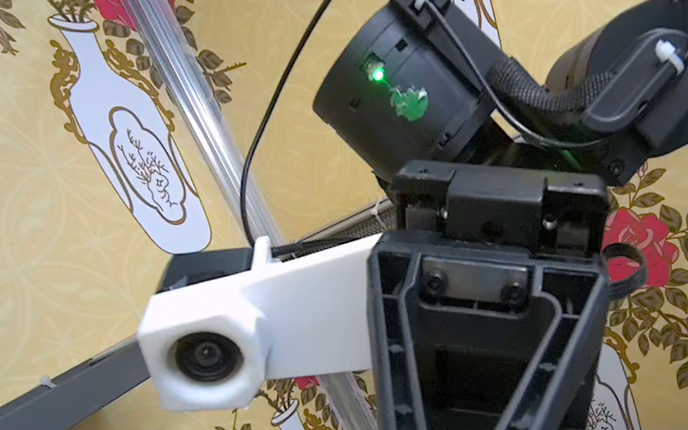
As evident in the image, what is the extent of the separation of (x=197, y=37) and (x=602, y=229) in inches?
35.13

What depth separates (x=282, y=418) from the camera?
84.3 cm

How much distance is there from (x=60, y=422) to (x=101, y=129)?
1.432 feet

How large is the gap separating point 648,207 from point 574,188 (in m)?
0.577

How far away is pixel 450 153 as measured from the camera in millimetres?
191

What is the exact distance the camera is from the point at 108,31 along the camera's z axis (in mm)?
892

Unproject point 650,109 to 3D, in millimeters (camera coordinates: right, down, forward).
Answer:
(115, -38, 180)

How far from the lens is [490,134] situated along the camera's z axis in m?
0.200

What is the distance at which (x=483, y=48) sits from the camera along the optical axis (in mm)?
203

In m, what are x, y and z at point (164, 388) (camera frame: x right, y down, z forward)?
(-0.046, 0.044, 0.146)

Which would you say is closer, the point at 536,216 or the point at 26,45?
the point at 536,216

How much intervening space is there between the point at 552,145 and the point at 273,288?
11.5 centimetres

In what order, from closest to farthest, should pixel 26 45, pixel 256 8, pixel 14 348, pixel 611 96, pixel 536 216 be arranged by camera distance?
pixel 536 216 < pixel 611 96 < pixel 14 348 < pixel 26 45 < pixel 256 8

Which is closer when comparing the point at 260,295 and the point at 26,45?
the point at 260,295

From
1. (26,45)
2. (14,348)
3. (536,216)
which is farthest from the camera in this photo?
(26,45)

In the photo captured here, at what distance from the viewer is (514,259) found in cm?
11.6

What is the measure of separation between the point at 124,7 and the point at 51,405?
24.82 inches

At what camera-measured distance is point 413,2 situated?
0.659 ft

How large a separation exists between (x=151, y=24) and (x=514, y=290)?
91.3 centimetres

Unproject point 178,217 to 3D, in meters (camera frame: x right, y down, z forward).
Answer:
(-0.233, 0.011, 0.853)

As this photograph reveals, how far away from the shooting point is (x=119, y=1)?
3.045 feet

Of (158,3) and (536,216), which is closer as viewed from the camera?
(536,216)

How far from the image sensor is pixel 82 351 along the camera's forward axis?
68.0 cm
